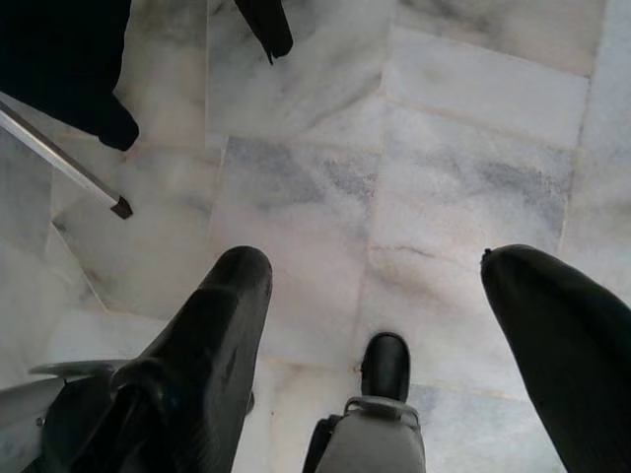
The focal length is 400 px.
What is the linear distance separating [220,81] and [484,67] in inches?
17.67

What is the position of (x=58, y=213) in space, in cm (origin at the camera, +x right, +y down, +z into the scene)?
(-48.7, -4.3, 74.8)

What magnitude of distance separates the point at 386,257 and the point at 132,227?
45.5 centimetres

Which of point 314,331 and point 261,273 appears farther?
point 314,331

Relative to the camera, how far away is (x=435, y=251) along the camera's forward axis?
2.033 feet

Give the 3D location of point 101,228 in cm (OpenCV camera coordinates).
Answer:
(-39.5, -1.4, 72.8)

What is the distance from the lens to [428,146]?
63.6cm

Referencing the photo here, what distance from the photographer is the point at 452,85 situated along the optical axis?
25.09 inches

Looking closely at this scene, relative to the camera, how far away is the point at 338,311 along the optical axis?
63.7 centimetres

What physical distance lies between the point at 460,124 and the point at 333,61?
238mm

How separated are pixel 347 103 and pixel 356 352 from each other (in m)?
0.407

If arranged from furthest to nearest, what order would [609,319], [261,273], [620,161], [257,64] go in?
1. [257,64]
2. [620,161]
3. [261,273]
4. [609,319]

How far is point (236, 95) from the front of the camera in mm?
700

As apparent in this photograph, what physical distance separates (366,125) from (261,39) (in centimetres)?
20.9

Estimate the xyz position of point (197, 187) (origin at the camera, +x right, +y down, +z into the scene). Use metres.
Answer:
(-0.208, -0.085, 0.698)

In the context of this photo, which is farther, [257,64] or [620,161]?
[257,64]

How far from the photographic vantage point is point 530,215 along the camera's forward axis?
60.4 centimetres

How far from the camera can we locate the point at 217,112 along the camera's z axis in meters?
0.703

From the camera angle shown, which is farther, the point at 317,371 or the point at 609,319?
the point at 317,371

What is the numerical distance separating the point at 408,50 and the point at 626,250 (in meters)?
0.453

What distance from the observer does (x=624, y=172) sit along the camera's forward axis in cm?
59.0

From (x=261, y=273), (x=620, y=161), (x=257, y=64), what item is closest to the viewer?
(x=261, y=273)

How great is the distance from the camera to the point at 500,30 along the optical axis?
63.3 centimetres
